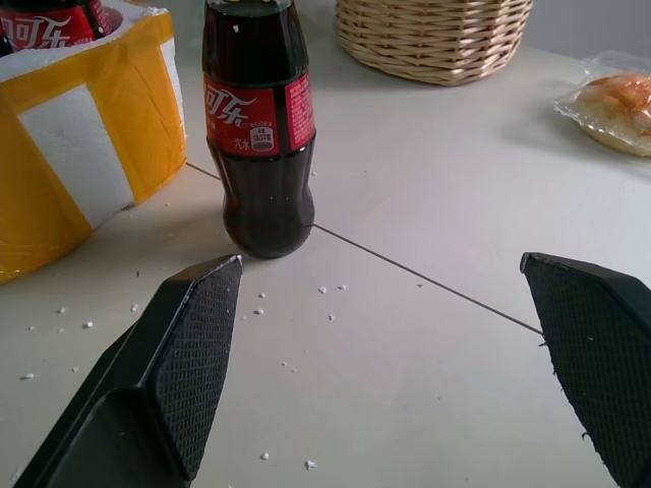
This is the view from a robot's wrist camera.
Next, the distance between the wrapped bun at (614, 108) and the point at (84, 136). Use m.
0.381 m.

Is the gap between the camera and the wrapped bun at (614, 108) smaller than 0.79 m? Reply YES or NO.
YES.

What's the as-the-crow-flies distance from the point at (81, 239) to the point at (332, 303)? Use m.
0.158 m.

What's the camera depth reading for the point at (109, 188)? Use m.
0.247 m.

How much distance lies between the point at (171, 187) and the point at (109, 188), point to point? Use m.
0.041 m.

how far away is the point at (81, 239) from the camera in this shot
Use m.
0.244 m.

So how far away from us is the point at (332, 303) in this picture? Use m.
0.218 m.

